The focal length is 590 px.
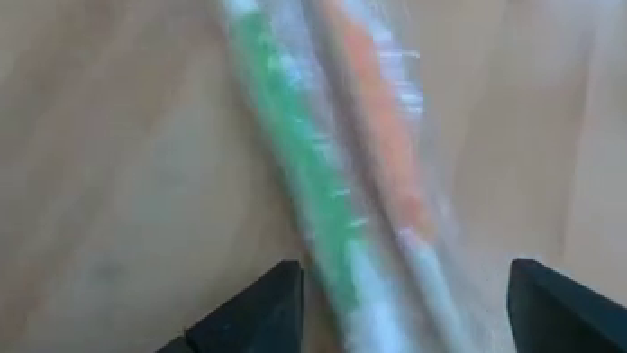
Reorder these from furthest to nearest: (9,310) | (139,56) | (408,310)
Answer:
1. (408,310)
2. (139,56)
3. (9,310)

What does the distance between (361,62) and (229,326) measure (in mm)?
81

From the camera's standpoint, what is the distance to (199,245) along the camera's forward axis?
0.111 meters

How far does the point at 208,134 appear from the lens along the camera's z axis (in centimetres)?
11.7

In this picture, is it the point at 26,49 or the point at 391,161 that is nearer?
the point at 26,49

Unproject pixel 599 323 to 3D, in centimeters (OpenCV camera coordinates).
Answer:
(3.8, 2.0, 7.5)

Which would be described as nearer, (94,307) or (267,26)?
(94,307)

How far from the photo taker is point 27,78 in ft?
0.326

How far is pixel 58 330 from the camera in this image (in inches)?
3.67

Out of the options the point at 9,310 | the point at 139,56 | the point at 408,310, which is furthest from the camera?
the point at 408,310

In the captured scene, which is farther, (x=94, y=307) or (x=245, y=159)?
(x=245, y=159)

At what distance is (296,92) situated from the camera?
0.429ft

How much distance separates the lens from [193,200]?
11.2 centimetres

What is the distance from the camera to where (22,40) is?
0.100 meters

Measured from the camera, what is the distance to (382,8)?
0.161 metres

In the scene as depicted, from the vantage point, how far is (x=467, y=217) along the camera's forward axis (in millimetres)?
160

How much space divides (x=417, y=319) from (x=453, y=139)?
5.6 centimetres

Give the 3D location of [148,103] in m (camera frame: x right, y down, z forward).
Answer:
(-0.031, -0.014, 0.112)

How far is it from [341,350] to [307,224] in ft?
0.091

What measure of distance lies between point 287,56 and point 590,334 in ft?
0.280

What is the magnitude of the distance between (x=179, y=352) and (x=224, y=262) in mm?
41

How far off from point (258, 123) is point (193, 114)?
0.015 metres

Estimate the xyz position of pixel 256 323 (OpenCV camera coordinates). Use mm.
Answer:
(-8, 20, 79)
